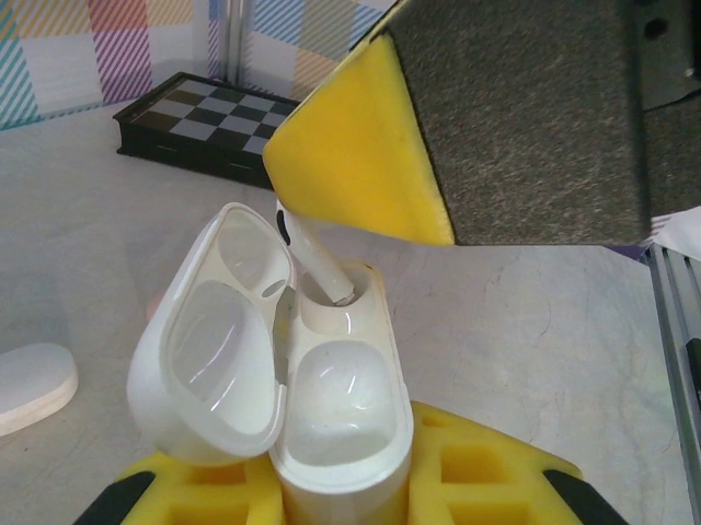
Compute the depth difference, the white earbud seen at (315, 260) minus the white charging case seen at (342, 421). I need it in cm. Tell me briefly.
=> By about 3.0 cm.
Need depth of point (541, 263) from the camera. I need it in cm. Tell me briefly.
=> About 49.7 cm.
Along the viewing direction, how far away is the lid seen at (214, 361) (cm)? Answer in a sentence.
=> The camera is 5.9 cm from the lid seen at (214, 361).
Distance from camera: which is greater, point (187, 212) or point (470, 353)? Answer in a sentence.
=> Point (187, 212) is the farther one.
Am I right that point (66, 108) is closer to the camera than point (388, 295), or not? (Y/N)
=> N
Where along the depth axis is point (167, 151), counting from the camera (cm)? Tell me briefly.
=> 46.5 cm or so.
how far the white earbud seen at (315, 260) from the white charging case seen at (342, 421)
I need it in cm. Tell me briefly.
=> Just about 3.9 cm.
